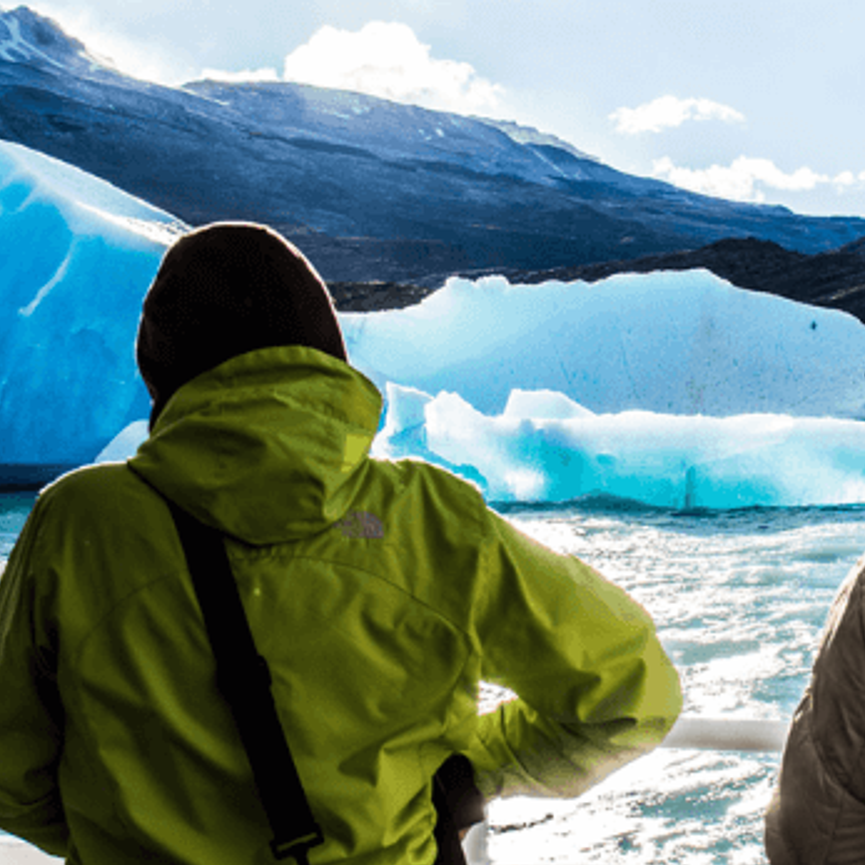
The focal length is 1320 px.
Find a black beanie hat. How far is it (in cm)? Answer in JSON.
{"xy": [230, 305], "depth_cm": 137.1}
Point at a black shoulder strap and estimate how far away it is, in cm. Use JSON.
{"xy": [248, 689], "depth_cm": 130.5}
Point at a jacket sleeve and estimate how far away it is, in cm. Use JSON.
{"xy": [18, 706], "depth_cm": 143.7}
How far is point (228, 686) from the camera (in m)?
1.309
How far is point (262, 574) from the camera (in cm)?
132.6
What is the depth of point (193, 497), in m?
1.311
